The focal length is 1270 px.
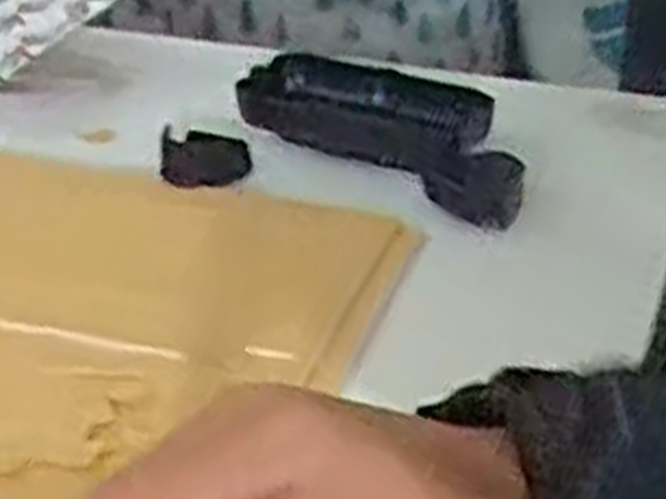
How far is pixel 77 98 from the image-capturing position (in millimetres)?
593

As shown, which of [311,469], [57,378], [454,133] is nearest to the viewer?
[311,469]

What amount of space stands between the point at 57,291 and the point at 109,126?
147 millimetres

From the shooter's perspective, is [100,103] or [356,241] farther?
[100,103]

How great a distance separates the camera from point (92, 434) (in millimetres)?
394

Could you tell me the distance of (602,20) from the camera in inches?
55.33

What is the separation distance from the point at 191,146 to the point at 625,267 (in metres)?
0.184

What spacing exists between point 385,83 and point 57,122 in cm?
14.8

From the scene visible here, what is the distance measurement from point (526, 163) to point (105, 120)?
197 millimetres

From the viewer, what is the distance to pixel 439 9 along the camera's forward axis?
1.388m

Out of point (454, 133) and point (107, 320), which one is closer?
point (107, 320)

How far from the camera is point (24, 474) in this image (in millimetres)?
382

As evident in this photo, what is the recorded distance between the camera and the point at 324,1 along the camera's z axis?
4.623 ft

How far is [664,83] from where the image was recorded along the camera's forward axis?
142.7 centimetres

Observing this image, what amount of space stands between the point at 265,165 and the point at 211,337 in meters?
0.133

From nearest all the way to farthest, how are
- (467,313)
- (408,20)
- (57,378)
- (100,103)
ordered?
(57,378) → (467,313) → (100,103) → (408,20)

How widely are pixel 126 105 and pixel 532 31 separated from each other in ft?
3.205

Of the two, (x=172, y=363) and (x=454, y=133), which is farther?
(x=454, y=133)

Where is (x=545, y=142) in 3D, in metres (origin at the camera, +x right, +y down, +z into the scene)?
(0.093, -0.047, 0.557)

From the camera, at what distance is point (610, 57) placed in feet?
4.719

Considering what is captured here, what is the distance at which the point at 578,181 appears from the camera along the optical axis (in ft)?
1.741

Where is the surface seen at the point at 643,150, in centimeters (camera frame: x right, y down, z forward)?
(13.5, -4.3, 55.7)

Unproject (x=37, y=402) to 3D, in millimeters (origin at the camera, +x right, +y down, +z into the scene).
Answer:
(-95, 49, 407)
